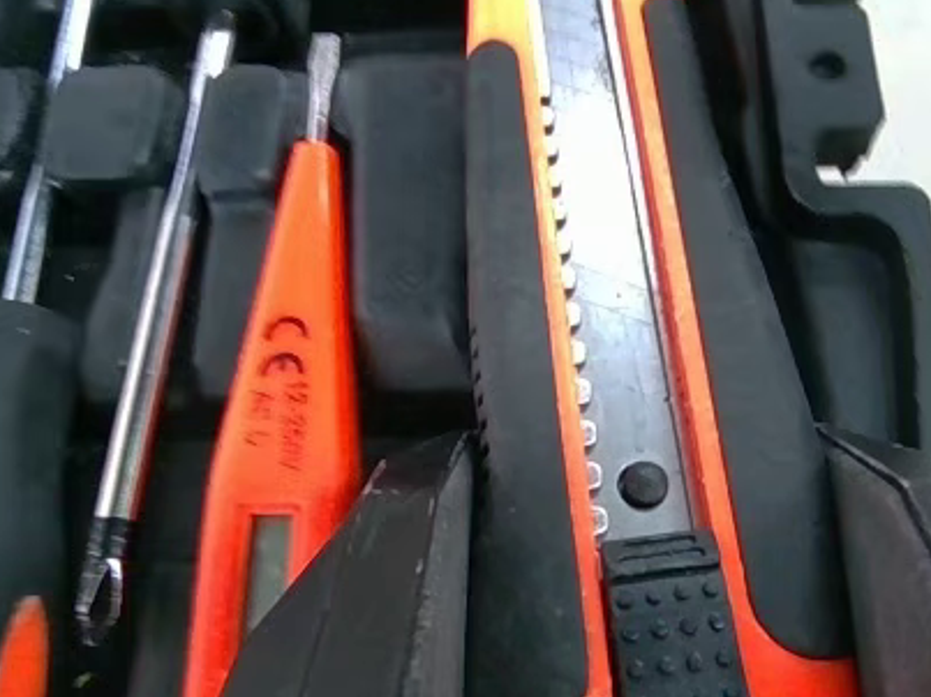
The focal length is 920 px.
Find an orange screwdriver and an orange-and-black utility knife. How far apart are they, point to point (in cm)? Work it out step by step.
Orange screwdriver: at (269, 437), depth: about 9.6 cm
Orange-and-black utility knife: at (585, 298), depth: about 10.8 cm
Gap across the image: about 3.7 cm
Depth gap = 10.8 - 9.6 = 1.2 cm
Distance = sqrt(gap across the image^2 + depth gap^2) = sqrt(3.7^2 + 1.2^2) = 3.9 cm
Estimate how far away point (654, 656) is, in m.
0.089
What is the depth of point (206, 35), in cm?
12.3
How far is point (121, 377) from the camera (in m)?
0.106
